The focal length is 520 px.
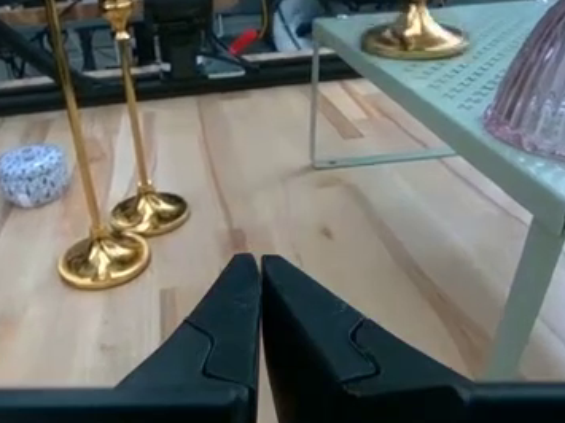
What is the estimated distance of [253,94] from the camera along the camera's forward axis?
69.6 cm

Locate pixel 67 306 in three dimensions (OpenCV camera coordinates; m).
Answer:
(-0.142, 0.063, 0.329)

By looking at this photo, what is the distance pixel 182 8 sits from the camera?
2.079 ft

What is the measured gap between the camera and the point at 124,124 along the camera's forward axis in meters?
0.612

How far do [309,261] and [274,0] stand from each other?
341.8cm

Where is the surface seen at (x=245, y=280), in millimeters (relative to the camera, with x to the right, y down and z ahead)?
(-7, 12, 90)

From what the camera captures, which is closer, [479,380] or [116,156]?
[479,380]

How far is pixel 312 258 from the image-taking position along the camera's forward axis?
1.234ft

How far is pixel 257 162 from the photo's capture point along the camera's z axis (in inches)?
20.19

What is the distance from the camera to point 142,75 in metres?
0.711

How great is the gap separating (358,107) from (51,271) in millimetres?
422

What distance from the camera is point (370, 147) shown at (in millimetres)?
541

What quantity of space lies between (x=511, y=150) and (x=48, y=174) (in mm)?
368

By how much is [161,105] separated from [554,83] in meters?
0.548

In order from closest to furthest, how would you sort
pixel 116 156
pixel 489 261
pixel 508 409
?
pixel 508 409
pixel 489 261
pixel 116 156

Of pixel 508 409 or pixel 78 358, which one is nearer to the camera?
pixel 508 409

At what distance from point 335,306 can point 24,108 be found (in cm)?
69.4

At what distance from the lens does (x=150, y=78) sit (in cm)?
70.4

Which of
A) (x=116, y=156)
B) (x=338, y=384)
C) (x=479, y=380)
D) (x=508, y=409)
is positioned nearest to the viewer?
(x=508, y=409)

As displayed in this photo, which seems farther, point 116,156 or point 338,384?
point 116,156

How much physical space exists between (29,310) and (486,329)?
0.284 m

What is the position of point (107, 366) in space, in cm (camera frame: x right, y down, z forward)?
(-10.0, 8.8, 28.6)

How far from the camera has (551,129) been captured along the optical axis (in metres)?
0.192
